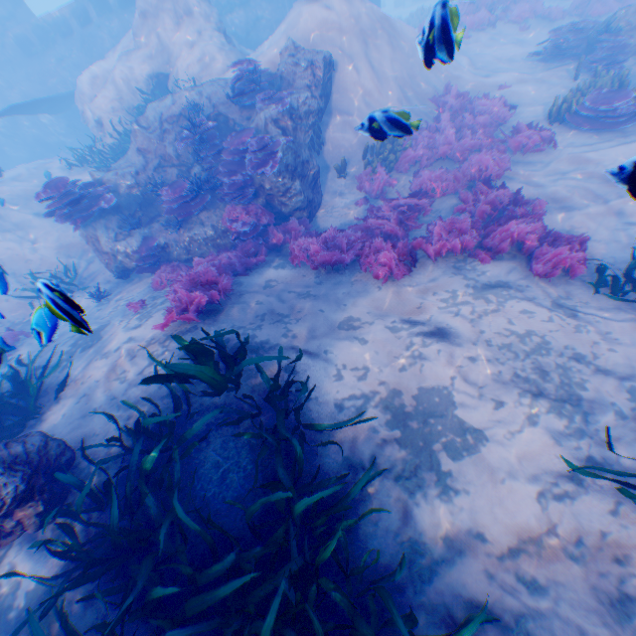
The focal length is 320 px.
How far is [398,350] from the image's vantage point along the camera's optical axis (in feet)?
16.9

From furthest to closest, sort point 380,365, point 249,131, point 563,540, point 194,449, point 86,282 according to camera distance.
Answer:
point 86,282
point 249,131
point 380,365
point 194,449
point 563,540

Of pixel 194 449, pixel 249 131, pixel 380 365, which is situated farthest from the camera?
pixel 249 131

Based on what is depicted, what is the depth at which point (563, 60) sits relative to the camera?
12.1 meters

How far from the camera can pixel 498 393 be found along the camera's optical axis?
4.44 meters

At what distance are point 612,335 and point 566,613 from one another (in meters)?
3.79

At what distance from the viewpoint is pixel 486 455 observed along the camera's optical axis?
4.02 metres

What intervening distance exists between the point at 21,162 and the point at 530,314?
30.0m

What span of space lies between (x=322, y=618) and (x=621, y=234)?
8.32 m

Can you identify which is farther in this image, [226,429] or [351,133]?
[351,133]

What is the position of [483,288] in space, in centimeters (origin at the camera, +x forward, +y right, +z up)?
(570, 296, 53)

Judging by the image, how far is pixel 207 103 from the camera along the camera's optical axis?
9.99 metres

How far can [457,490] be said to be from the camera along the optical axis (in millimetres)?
3855

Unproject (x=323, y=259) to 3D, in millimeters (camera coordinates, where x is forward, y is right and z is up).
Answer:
(6809, 117, 1245)

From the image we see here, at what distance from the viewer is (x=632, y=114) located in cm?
866

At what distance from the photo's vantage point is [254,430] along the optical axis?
438 cm

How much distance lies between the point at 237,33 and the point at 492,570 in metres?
23.9

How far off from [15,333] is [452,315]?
11.3 m

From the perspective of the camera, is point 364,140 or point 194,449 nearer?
point 194,449

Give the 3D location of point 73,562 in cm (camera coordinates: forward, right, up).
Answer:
(383, -295, -295)

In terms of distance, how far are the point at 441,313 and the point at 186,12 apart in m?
16.0

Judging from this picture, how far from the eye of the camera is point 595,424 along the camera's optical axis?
4004mm
